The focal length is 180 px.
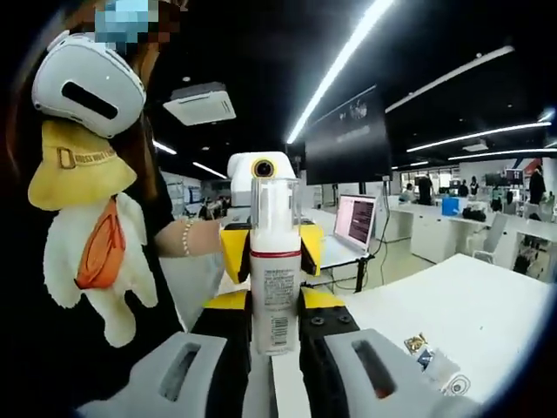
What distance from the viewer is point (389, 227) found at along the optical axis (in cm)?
322.9

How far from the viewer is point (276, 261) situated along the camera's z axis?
0.093m

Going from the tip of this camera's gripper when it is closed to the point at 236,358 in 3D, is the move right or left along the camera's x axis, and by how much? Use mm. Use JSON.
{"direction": "left", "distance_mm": 26}

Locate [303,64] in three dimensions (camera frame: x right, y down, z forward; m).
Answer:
(0.349, -1.848, 1.776)

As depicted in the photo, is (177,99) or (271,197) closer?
(271,197)

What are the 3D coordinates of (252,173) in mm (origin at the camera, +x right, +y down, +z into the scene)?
(-26, -41, 205)

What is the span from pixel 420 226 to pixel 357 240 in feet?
7.872

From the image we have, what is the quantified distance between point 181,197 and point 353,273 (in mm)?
5269

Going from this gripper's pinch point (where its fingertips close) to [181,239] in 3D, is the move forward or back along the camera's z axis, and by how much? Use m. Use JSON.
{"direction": "forward", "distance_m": 0.213}

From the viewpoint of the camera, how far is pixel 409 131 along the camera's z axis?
3.395m

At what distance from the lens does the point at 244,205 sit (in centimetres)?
21.0

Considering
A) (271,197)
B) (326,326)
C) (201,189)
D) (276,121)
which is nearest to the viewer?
(326,326)

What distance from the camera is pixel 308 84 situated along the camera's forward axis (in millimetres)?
2204

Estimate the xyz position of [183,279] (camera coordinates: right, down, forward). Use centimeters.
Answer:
(-44.0, 33.3, 75.1)

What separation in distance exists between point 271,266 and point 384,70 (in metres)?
2.958

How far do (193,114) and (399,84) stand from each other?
3353 mm

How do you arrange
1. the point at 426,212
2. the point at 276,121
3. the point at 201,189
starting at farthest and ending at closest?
the point at 201,189 → the point at 276,121 → the point at 426,212

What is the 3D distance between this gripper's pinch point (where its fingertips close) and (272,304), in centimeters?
3.7

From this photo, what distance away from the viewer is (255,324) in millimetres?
95

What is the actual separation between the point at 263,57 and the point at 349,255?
2289 mm

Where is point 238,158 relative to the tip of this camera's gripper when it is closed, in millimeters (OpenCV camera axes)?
(-59, -119, 94)

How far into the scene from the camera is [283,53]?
159.5 cm

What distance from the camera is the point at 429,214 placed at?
211.9 cm

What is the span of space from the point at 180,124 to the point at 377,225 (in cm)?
470.7

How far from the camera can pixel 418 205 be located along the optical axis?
318.5 centimetres

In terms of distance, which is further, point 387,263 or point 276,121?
point 276,121

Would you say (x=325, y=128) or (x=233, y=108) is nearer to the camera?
(x=325, y=128)
